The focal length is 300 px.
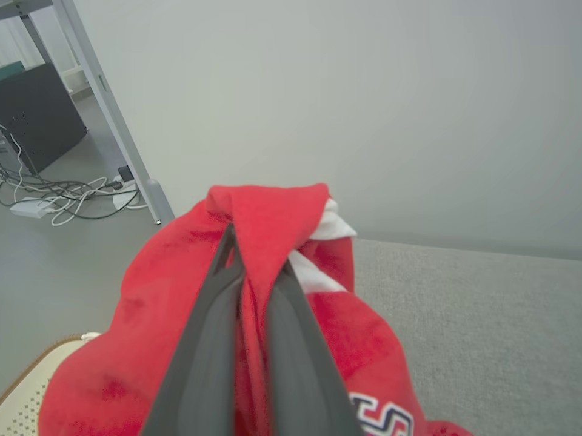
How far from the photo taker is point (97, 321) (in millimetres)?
707

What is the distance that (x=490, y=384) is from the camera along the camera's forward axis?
0.212 metres

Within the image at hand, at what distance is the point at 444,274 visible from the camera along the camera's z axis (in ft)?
0.984

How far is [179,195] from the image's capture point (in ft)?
2.509

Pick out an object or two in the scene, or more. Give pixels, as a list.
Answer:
- red shirt [143, 338]

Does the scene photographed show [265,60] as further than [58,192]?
No

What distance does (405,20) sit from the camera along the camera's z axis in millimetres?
406

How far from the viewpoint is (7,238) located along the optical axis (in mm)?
1015

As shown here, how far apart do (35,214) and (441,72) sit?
4.748 feet

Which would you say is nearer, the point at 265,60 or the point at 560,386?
the point at 560,386

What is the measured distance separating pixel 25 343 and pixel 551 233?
1184 mm

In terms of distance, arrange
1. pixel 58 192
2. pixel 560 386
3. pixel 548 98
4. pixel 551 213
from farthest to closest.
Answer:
pixel 58 192
pixel 551 213
pixel 548 98
pixel 560 386

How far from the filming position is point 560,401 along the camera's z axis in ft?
0.654

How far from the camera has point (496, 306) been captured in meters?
0.264

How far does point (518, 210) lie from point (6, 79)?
6.391 feet

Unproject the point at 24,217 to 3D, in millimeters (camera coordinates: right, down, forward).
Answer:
(-1124, -2, 1115)

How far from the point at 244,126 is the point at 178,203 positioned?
0.333m

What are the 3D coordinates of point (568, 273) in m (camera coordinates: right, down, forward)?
(0.253, 0.051, 0.288)
